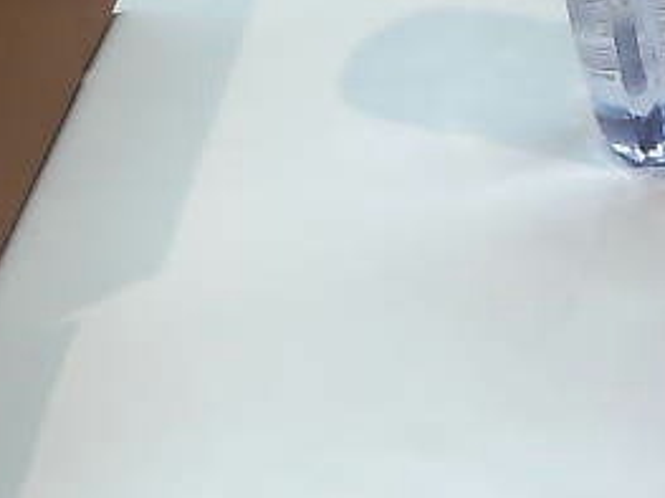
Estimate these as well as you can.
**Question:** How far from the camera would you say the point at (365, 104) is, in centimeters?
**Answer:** 45.6 centimeters

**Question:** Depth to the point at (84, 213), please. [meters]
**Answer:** 0.464 meters

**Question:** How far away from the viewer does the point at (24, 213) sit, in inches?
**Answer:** 18.8 inches

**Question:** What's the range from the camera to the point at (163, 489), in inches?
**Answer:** 13.9 inches

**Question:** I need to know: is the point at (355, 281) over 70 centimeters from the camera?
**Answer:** no

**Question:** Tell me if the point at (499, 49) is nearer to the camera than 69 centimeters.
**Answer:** yes

